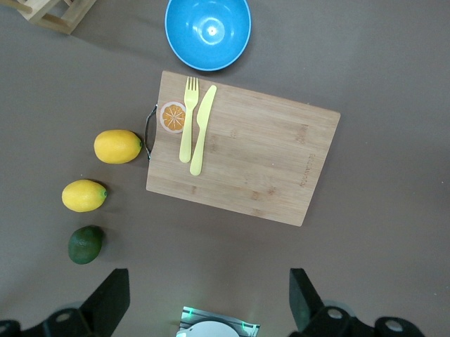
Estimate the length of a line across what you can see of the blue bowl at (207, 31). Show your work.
Physical size ≈ 13.1 cm
Edge pixels: (166, 35), (249, 35)
Apparent size = 249 - 166 = 83 px
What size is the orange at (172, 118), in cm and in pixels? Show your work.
Physical size ≈ 5.6 cm
Edge pixels: (172, 102), (172, 133)
Apparent size = 133 - 102 = 31 px
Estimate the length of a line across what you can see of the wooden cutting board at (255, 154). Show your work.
Physical size ≈ 32.1 cm
Edge pixels: (157, 130), (321, 170)
Apparent size = sqrt((321 - 157)^2 + (170 - 130)^2) = 169 px
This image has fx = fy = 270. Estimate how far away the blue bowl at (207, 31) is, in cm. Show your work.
Depth = focal length * physical size / apparent size = 270 * 13.1 / 83 = 42.6 cm
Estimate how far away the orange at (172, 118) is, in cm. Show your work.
Depth = focal length * physical size / apparent size = 270 * 5.6 / 31 = 48.8 cm
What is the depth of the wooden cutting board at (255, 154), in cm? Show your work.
Depth = focal length * physical size / apparent size = 270 * 32.1 / 169 = 51.3 cm
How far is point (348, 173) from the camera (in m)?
0.532
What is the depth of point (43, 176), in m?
0.568
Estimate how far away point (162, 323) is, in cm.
67.6
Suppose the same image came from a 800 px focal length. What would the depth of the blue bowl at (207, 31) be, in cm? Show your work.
Depth = focal length * physical size / apparent size = 800 * 13.1 / 83 = 126.3 cm
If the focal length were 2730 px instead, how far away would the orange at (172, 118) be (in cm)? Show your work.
Depth = focal length * physical size / apparent size = 2730 * 5.6 / 31 = 493.2 cm
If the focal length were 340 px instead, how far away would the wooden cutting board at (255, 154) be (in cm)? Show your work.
Depth = focal length * physical size / apparent size = 340 * 32.1 / 169 = 64.6 cm
